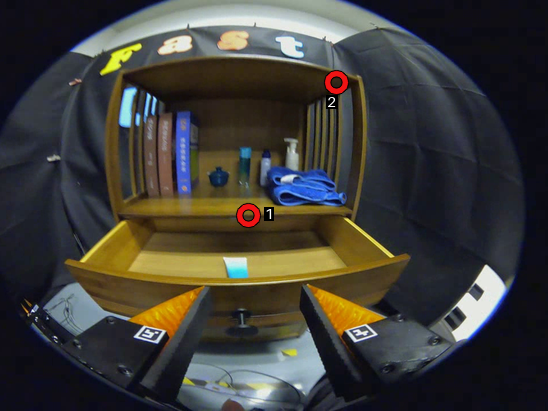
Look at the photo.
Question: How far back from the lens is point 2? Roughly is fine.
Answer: Roughly 353 mm from the viewpoint.

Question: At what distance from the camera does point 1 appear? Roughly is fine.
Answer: It's 360 mm away.

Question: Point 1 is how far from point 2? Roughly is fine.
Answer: The distance is about 432 mm.

